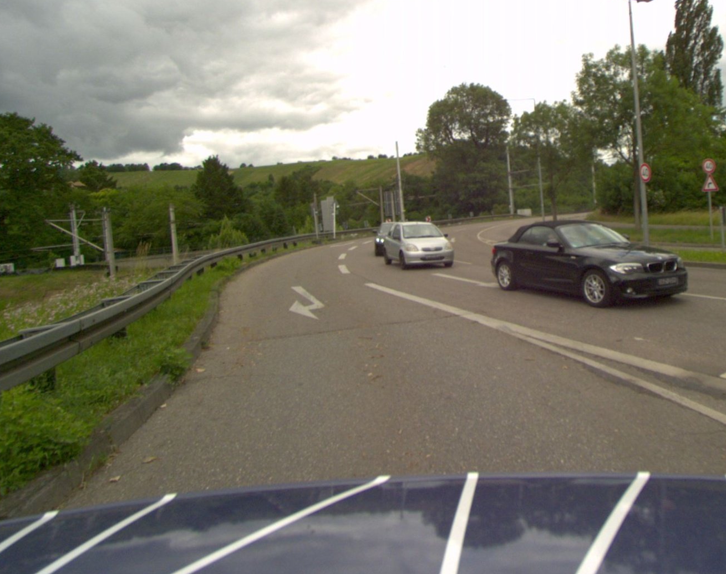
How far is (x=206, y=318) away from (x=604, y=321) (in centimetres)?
651

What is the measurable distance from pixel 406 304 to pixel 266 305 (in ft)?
10.4

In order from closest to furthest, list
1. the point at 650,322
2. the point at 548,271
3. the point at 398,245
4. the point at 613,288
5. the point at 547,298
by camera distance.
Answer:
the point at 650,322 → the point at 613,288 → the point at 548,271 → the point at 547,298 → the point at 398,245

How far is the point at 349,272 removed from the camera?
17.3 metres

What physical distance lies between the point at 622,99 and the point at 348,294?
19.4 metres

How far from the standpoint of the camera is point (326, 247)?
3186cm

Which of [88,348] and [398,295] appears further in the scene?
[398,295]

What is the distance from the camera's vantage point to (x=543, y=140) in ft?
105

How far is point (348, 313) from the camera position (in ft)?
31.9

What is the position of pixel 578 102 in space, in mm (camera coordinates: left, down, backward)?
(-11055, -9315, -23258)

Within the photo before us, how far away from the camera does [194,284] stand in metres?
14.5

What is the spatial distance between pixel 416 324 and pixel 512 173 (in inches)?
2864

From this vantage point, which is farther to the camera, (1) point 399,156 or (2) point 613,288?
(1) point 399,156

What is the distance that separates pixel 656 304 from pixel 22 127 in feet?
269

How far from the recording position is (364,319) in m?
8.96

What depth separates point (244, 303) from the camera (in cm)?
1212

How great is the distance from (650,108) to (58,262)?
69128 millimetres

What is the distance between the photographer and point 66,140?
79.4 metres

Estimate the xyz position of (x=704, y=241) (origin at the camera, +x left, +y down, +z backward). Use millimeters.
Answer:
(-14092, -1691, -18275)

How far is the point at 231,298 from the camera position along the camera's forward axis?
13.0 m

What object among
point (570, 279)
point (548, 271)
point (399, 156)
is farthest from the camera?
point (399, 156)

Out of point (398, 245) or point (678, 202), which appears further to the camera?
point (678, 202)

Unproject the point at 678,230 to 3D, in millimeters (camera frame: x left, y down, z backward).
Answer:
(-16811, -2810, -23850)
